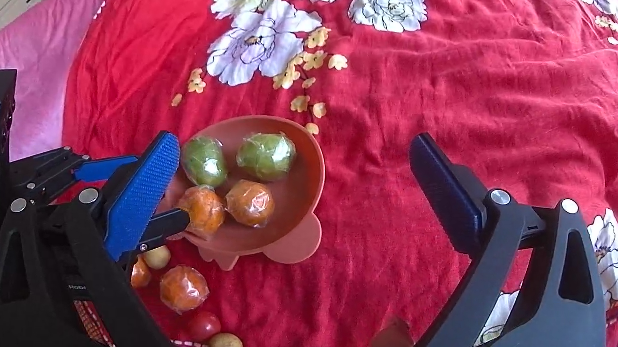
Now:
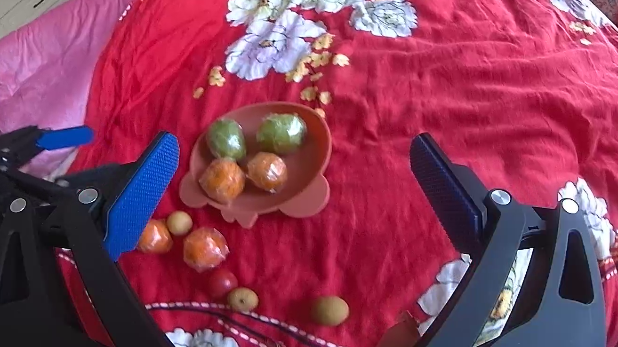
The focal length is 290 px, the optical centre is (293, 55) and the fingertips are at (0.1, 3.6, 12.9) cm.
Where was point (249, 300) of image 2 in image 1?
out of view
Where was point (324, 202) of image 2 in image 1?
[314, 248]
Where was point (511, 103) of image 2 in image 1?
[541, 120]
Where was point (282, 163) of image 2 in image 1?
[266, 195]
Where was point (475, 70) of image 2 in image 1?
[498, 76]
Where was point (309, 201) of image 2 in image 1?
[297, 244]
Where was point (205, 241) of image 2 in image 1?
[182, 283]
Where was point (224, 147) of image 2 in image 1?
[200, 173]
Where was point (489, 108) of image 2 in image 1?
[516, 125]
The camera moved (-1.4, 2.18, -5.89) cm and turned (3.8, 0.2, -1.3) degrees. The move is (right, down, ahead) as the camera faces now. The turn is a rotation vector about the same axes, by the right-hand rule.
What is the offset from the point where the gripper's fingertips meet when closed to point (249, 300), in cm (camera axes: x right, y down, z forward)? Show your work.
Match in image 1: out of view, so can't triangulate
Estimated depth: about 16.5 cm
Right of the camera: about -3.5 cm
Down from the camera: about 19.4 cm
Offset = (right, down, depth) - fingertips = (-3.5, 19.4, 16.5) - (0.1, 3.6, 12.9) = (-3.6, 15.8, 3.6) cm
Between the fingers? no
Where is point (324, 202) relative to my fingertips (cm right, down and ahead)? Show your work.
Match in image 1: (314, 248)
Lens distortion: too large to triangulate
Estimated depth: about 21.8 cm
Right of the camera: about 2.5 cm
Down from the camera: about 12.3 cm
Offset = (right, down, depth) - fingertips = (2.5, 12.3, 21.8) - (0.1, 3.6, 12.9) = (2.4, 8.7, 8.9) cm
Between the fingers? no
